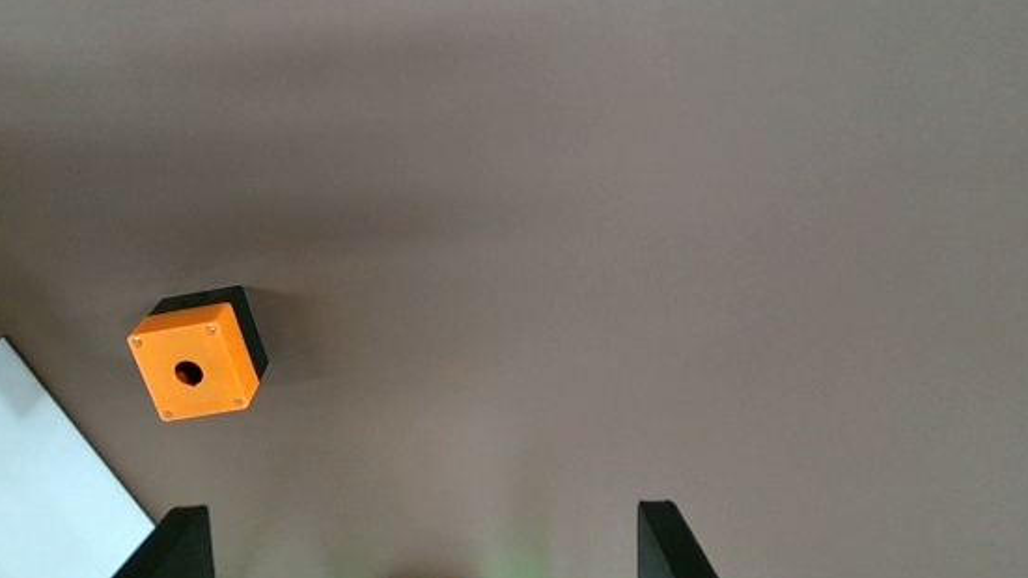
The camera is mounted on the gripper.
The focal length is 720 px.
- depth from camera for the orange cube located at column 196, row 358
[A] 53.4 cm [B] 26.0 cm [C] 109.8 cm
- A
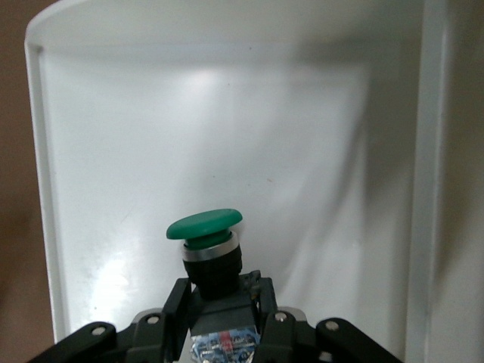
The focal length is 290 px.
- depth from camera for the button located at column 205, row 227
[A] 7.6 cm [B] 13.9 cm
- B
